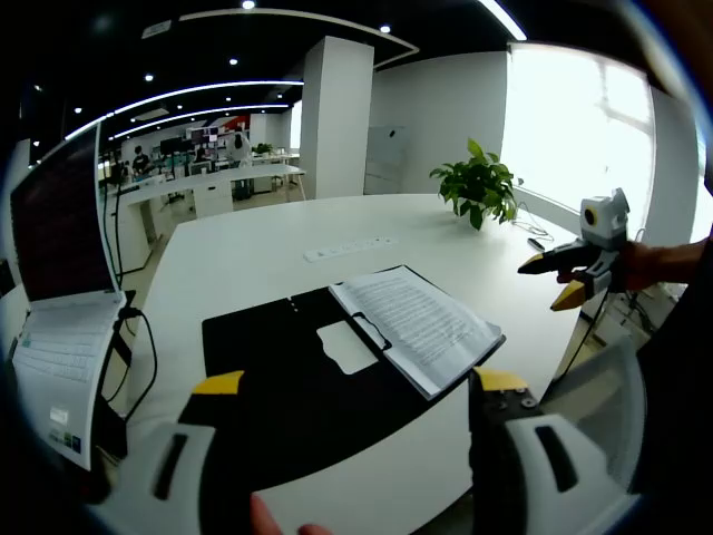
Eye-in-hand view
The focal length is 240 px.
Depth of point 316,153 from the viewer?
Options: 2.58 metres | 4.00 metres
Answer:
2.58 metres
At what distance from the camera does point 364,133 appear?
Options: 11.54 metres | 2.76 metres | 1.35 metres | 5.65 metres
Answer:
2.76 metres
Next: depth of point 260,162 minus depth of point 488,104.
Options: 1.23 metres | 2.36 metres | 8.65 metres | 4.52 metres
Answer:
2.36 metres
